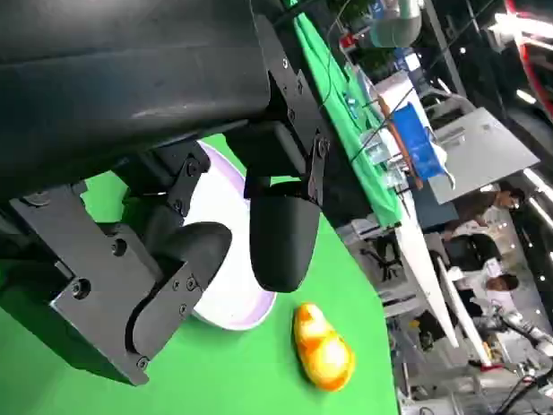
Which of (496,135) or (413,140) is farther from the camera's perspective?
(496,135)

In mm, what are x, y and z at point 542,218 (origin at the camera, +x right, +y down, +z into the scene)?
(2915, 118, 3818)

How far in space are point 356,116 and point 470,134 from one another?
2.294 feet

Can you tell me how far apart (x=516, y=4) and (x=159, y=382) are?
17.036 ft

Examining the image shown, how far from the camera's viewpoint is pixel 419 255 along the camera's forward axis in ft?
4.491

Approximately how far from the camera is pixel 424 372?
2.517 metres

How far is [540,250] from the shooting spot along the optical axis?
379.6cm

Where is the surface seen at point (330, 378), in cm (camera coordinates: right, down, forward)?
(6.0, 19.1, 39.1)

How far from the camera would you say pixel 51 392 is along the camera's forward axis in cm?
18.4

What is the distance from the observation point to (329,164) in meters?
1.026

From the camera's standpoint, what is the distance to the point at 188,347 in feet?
0.905

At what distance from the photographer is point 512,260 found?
152.75 inches

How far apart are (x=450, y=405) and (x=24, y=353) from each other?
8.422 feet

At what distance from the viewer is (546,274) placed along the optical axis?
373.0 centimetres

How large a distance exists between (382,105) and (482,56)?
12.914 ft

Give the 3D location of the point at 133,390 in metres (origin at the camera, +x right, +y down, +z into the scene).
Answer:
(-0.091, 0.116, 0.221)

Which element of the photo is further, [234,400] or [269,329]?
[269,329]

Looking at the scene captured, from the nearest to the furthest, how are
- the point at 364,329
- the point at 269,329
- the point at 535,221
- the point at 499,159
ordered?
the point at 269,329
the point at 364,329
the point at 499,159
the point at 535,221

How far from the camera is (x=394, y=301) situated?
1.448 meters

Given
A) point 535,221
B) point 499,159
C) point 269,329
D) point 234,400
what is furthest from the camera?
point 535,221

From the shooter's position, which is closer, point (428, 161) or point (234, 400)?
point (234, 400)

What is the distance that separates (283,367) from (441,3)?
15.617ft

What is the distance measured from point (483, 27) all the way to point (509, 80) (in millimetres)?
738
